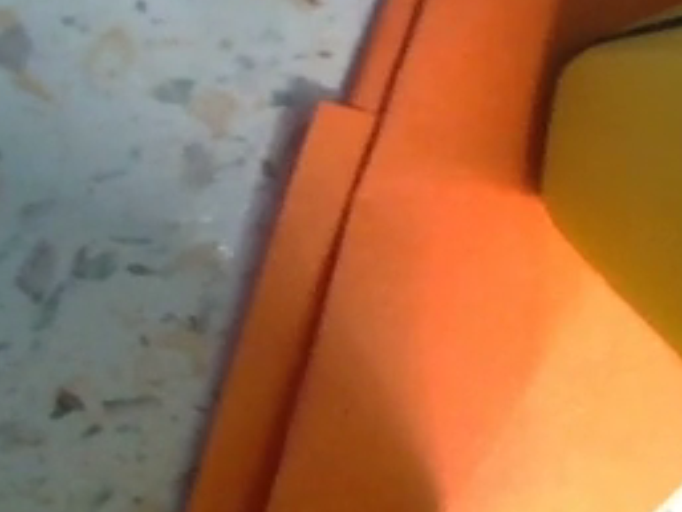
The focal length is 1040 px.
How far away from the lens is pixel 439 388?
0.297ft

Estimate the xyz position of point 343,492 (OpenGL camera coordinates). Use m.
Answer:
(0.000, -0.020, -0.088)

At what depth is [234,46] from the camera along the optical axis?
6.8 cm

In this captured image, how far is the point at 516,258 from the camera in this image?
3.56 inches

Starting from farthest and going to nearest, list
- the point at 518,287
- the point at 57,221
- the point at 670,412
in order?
the point at 670,412, the point at 518,287, the point at 57,221

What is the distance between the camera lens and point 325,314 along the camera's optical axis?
0.080m

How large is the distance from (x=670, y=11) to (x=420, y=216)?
3.0 centimetres

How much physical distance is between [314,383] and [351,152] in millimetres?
19

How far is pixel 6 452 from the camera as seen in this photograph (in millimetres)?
70

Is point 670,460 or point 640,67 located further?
point 670,460

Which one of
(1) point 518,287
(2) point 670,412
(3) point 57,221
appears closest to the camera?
(3) point 57,221

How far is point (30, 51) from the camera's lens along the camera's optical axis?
61 mm

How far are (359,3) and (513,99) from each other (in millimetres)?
17

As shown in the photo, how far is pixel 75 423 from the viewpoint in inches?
2.82

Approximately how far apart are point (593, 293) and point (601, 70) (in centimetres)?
2.7

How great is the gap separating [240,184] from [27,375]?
0.019 m

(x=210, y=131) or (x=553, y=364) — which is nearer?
(x=210, y=131)

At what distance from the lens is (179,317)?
73 mm

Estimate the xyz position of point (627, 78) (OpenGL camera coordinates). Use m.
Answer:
(0.022, 0.014, -0.077)

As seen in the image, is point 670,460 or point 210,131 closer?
point 210,131

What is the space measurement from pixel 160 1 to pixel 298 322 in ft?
0.087

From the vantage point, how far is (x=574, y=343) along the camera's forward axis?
10.0cm

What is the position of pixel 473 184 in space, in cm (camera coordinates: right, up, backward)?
(1.1, 0.6, -8.4)
